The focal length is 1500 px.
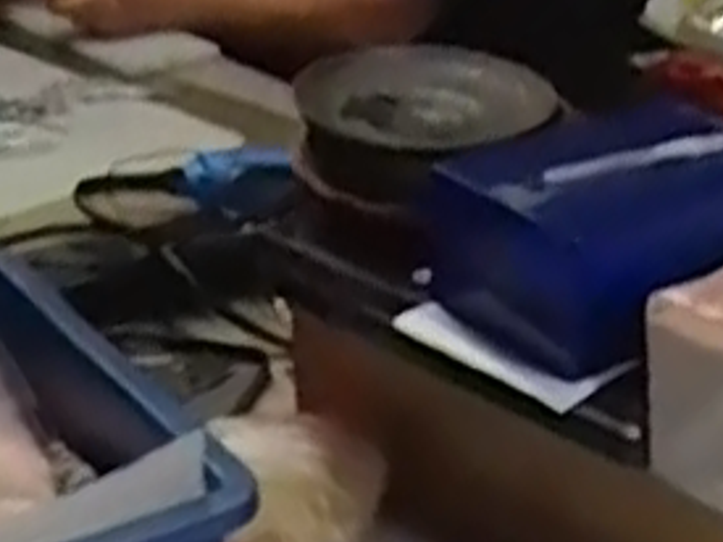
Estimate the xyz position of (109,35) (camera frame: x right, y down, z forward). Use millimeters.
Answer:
(-234, -219, 1406)

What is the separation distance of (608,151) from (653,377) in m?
0.101

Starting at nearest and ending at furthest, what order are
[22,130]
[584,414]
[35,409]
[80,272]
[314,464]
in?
[584,414] → [314,464] → [35,409] → [80,272] → [22,130]

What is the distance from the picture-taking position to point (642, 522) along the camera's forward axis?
63.7cm

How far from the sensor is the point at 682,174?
23.75 inches

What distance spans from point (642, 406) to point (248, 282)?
367 millimetres

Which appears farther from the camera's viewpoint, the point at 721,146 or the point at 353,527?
the point at 353,527

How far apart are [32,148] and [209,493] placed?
66.6 centimetres

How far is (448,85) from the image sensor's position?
732 mm

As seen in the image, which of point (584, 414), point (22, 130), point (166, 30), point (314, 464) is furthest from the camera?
point (166, 30)

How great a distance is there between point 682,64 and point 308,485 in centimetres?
113.0

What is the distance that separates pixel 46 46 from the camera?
143.2 centimetres

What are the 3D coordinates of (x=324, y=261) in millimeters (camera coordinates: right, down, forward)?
(-17, -4, 692)

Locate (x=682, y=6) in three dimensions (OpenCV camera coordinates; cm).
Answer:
(37.6, -31.0, 175.5)

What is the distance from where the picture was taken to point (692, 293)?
0.524 meters

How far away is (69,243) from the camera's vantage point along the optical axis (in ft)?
3.028

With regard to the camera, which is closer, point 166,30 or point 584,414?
point 584,414

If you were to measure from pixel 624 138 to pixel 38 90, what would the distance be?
2.403 ft

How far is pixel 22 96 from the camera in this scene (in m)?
1.218

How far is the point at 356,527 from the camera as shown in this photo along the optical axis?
0.675 metres

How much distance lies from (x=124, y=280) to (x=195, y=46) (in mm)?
526

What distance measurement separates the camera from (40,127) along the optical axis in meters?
1.199

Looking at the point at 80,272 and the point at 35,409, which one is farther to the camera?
the point at 80,272
